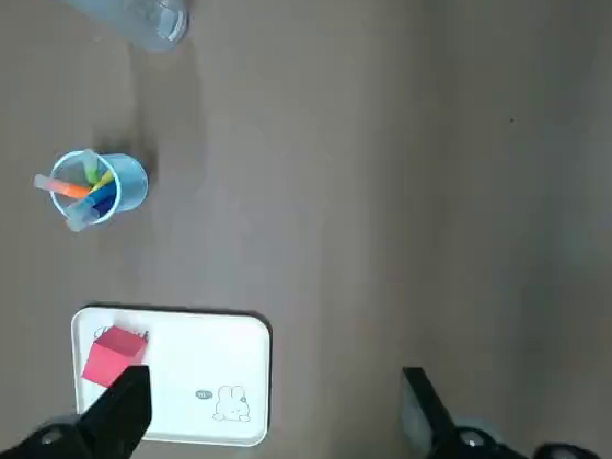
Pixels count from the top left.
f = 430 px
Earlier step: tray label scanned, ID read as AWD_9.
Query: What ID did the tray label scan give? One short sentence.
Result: The tray label scan gave AWD_9.
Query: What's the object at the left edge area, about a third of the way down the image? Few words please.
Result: light blue cup holding markers
Query: Give me the depth of the red block at column 114, row 357. Reply in plain English.
Result: The distance from the camera to the red block at column 114, row 357 comes out to 59.8 centimeters.
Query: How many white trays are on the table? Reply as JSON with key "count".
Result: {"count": 1}
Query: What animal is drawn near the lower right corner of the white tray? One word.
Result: Rabbit
